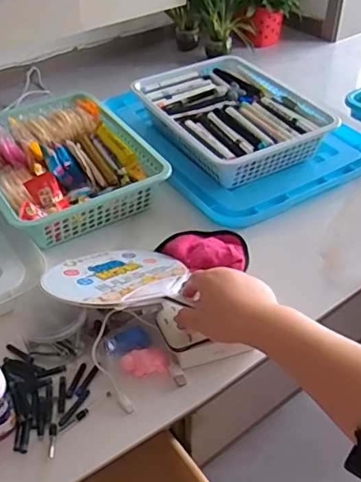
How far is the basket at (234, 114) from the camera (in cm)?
95.3
